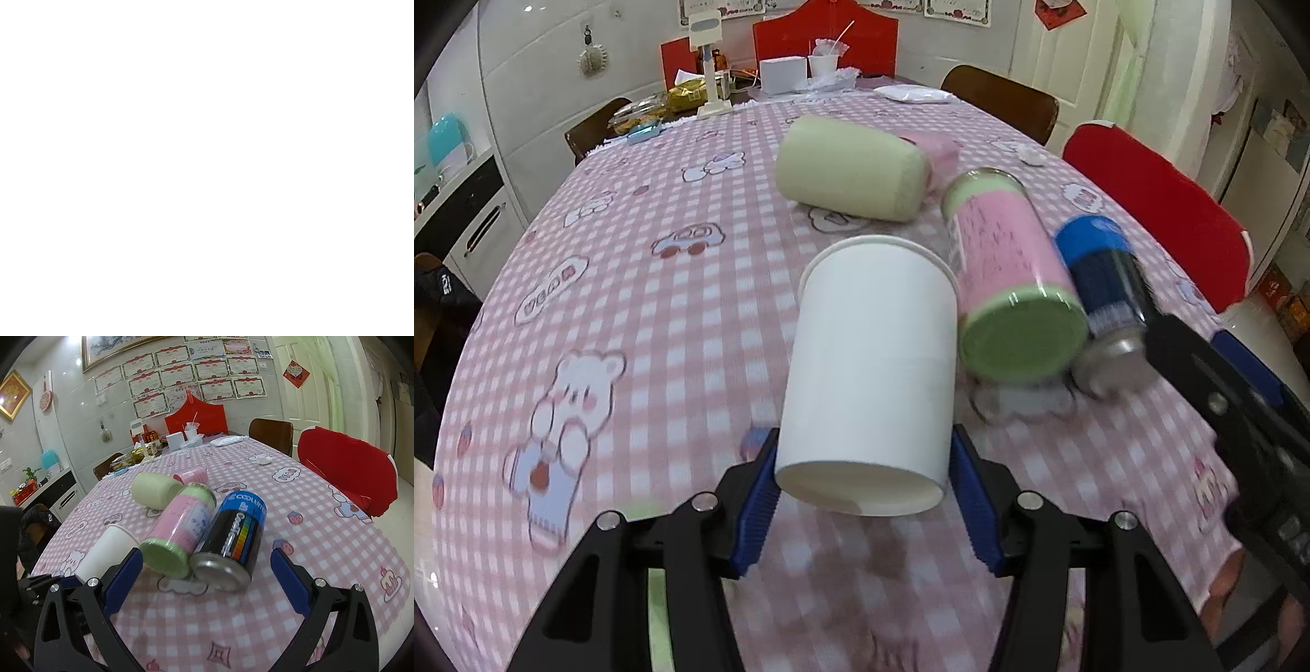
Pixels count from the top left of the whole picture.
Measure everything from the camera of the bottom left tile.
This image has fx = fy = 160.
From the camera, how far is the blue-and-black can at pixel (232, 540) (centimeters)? ~14.2 cm
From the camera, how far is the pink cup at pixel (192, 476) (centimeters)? ~33.1 cm
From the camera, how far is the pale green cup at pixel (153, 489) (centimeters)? ~29.1 cm
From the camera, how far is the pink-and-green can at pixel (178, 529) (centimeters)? ~17.8 cm
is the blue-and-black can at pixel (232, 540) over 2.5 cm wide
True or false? true
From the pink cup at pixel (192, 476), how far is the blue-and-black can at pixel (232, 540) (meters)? ~0.217 m
